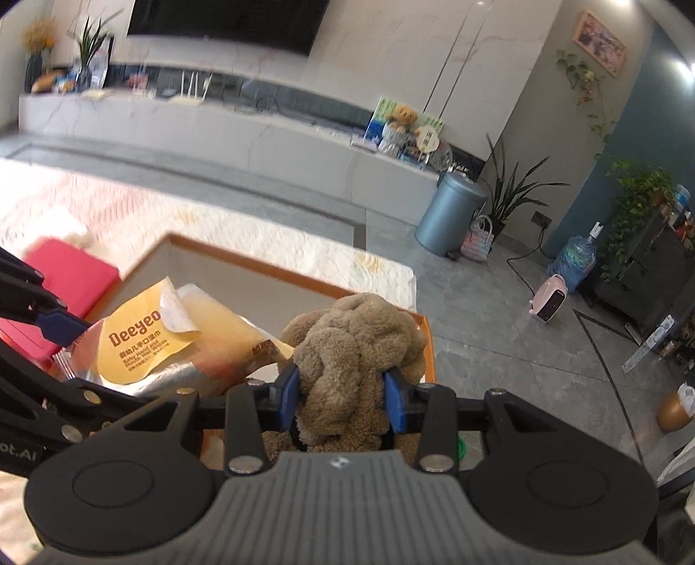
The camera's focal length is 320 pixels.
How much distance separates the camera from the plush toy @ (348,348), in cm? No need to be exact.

It's roughly 13 cm from the lens.

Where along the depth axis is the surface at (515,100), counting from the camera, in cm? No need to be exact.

Close to 143 cm.

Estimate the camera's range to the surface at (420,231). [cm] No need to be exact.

I'd say 162 cm.

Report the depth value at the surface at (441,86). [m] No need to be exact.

1.46 m.

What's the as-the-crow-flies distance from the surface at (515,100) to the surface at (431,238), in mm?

Roughly 997 mm.

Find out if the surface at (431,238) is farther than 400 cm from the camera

No.

